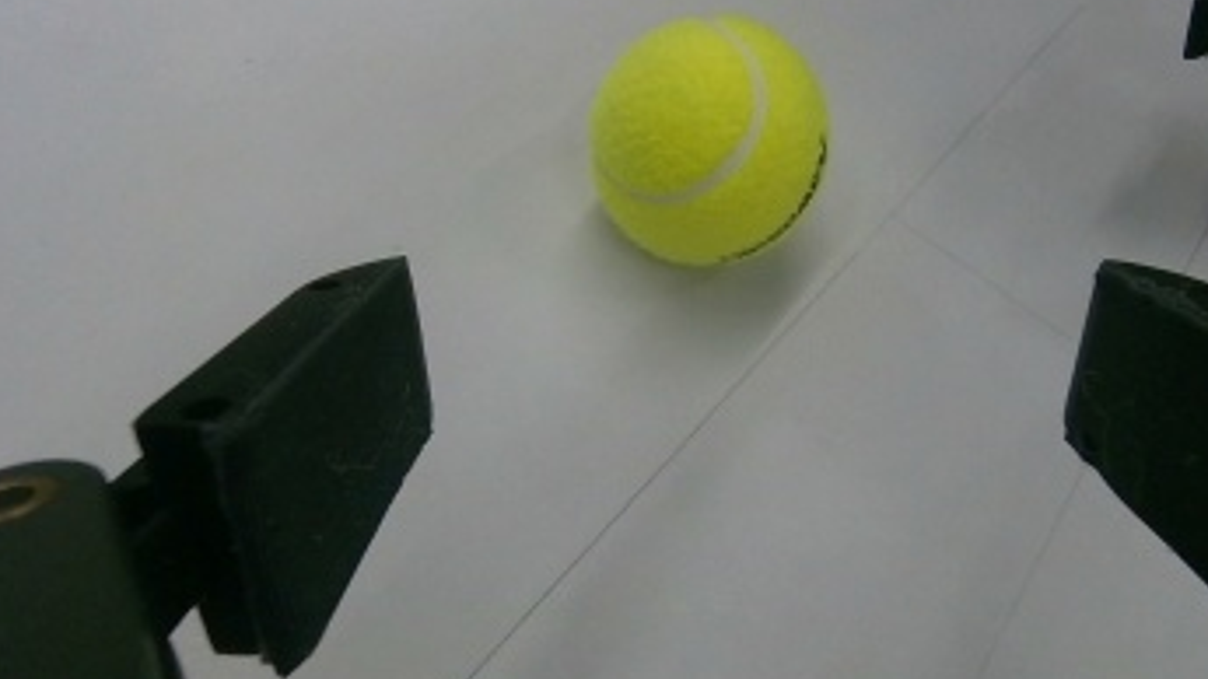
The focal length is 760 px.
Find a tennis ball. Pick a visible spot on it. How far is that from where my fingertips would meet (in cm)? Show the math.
Where the fingertips would meet: pixel (734, 331), depth ≈ 10.8 cm
Tennis ball: pixel (709, 106), depth ≈ 18.1 cm
Ahead = object depth - fingertip depth = 18.1 - 10.8 = 7.3 cm
Right of the fingertips ≈ -0.3 cm
Down from the fingertips ≈ -5.7 cm
Distance = sqrt(ahead^2 + right^2 + down^2) = sqrt(7.3^2 + (-0.3)^2 + (-5.7)^2) = 9.3 cm
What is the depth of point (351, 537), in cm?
8.1
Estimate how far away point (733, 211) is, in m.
0.19
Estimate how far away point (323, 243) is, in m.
0.21
